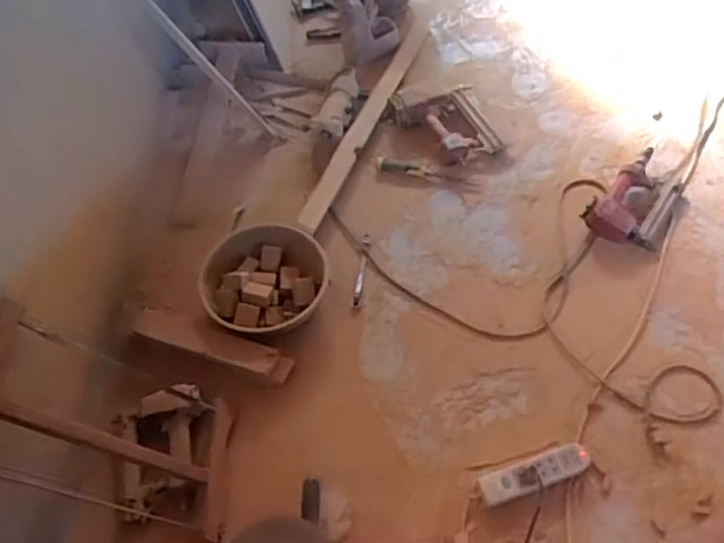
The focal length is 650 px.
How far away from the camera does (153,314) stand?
4.351 feet

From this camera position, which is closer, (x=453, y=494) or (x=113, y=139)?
(x=453, y=494)

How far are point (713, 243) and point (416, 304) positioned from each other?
0.693 m

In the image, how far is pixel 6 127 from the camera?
4.605 ft

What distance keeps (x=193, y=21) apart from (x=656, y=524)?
1.751 m

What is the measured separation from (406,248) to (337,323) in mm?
269

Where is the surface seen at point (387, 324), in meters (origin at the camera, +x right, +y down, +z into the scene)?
(0.054, 0.114, 1.402)

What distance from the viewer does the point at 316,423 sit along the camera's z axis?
127.7 cm

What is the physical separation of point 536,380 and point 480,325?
0.162 m

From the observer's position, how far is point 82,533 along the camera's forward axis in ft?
3.730

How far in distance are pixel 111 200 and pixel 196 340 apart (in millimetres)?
438

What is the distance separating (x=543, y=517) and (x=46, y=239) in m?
1.141

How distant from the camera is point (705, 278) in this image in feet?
4.654

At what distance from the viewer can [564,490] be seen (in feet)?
3.850

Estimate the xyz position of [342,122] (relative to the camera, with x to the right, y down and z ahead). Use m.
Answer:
(-0.048, -0.374, 1.630)

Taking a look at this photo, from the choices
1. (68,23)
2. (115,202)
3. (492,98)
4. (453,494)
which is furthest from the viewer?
(492,98)

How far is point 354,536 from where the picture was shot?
116.6cm

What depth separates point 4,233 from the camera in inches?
53.43

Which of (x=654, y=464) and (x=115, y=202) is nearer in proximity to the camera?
(x=654, y=464)

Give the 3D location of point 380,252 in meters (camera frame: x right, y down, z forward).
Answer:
(0.042, -0.044, 1.517)

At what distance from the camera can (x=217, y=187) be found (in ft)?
5.176

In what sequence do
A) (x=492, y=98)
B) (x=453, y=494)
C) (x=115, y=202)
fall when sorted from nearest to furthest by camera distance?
(x=453, y=494), (x=115, y=202), (x=492, y=98)
